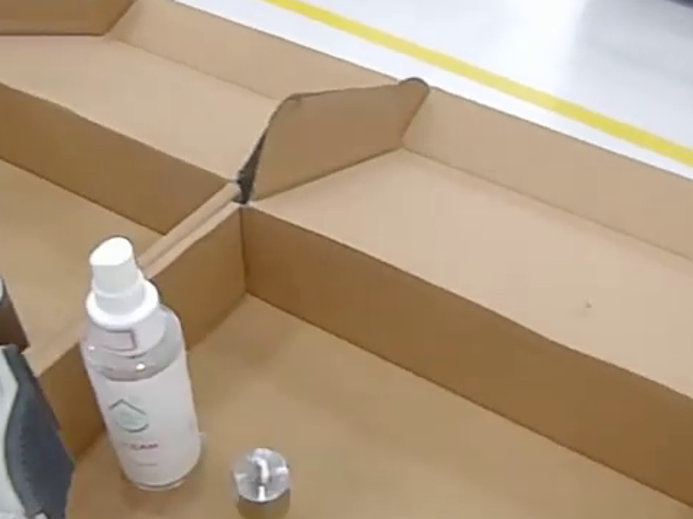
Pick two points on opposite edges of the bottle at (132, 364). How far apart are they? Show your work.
True size ≈ 3.7 cm
Edges: (89, 374), (185, 354)
Size in the image = √((185 - 89)² + (374 - 354)²) = 98 px
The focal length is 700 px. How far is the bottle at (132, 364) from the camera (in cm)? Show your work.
Depth = focal length × true size / size in the image = 700 × 3.7 / 98 = 26.4 cm
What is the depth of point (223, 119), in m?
0.51
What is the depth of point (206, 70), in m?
0.62
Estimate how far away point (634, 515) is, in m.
0.35
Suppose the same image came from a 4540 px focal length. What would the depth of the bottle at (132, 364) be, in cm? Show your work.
Depth = focal length × true size / size in the image = 4540 × 3.7 / 98 = 171.4 cm
